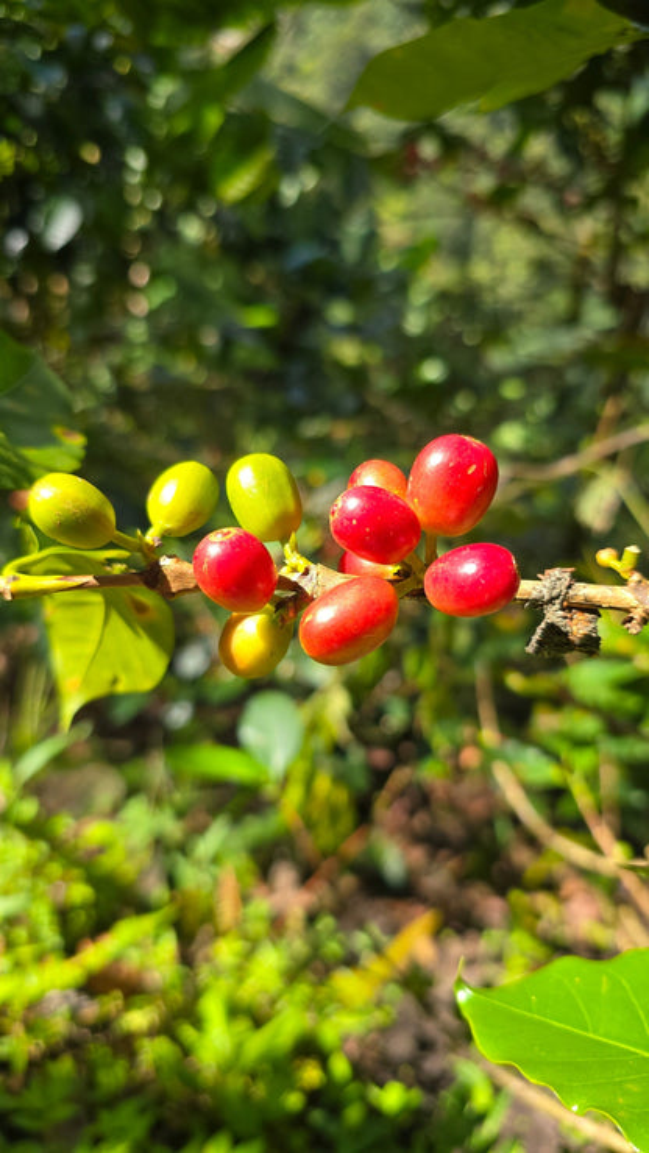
**Question:** What is the distance between the cluster of coffee cherries @ column 290, row 584 and the point at column 78, row 509, measured point to point, in centimeters?
**Answer:** 3.4 cm.

**Question:** How much distance lies between the green coffee cherry @ column 264, row 496 and the point at column 350, row 510, point to point, in centimeters?
**Answer:** 1.9 cm.

**Question:** Report the point-to-point distance between the point at column 383, row 603 and the ripe coffee cherry @ column 453, row 484. In centimeters, please.
**Answer:** 2.2 cm.

**Question:** If I'm looking through this camera, how far away is the point at column 255, row 495, in centimeters?
**Answer:** 15.0 cm.

**Question:** Guess how far the green coffee cherry @ column 264, row 496 is from the lens. In centimeters, please.
**Answer:** 15.0 cm.

**Question:** Give the depth of the ripe coffee cherry @ column 453, row 484 relative to the camera. In centimeters, please.
**Answer:** 14.4 cm.

**Question:** how far away is the cluster of coffee cherries @ column 290, row 584 from the camera in this shot
In centimeters, please.
**Answer:** 15.2 cm.

**Question:** From where this photo was taken, how far away is the point at column 350, row 510, in centimeters?
**Answer:** 13.7 cm.

